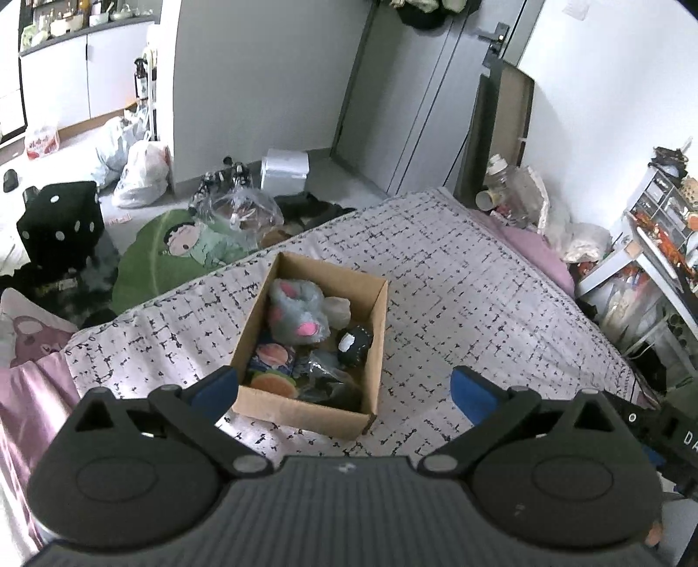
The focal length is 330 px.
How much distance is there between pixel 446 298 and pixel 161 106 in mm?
1290

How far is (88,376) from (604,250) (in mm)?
1159

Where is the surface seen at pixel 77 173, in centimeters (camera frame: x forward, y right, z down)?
(117.1, -139.5, -61.4)

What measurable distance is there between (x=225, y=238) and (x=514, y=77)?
1.128m

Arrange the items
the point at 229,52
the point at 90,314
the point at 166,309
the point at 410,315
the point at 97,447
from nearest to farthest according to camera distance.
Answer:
the point at 97,447 → the point at 166,309 → the point at 410,315 → the point at 90,314 → the point at 229,52

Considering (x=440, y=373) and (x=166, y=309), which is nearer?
(x=166, y=309)

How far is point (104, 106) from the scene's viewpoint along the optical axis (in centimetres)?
145.2

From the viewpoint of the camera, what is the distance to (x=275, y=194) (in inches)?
52.43

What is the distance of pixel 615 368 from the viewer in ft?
1.760

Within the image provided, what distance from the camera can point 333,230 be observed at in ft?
1.959

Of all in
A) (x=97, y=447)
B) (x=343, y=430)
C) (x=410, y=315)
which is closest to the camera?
(x=97, y=447)

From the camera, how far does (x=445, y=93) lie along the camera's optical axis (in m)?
1.121

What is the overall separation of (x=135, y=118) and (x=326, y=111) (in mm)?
949

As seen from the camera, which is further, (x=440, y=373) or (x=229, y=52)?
(x=229, y=52)

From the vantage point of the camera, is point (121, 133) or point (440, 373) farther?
point (121, 133)

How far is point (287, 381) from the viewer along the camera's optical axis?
353 millimetres

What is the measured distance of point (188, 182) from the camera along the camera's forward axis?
1.241m

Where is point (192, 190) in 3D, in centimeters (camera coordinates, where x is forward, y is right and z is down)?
(126.2, -67.4, -44.3)

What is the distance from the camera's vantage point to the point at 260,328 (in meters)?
0.401

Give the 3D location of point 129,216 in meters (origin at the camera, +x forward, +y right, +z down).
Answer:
(1.096, -0.891, -0.310)

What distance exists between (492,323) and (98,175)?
1.562 meters

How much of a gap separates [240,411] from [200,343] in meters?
0.118

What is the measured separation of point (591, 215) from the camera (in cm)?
88.8
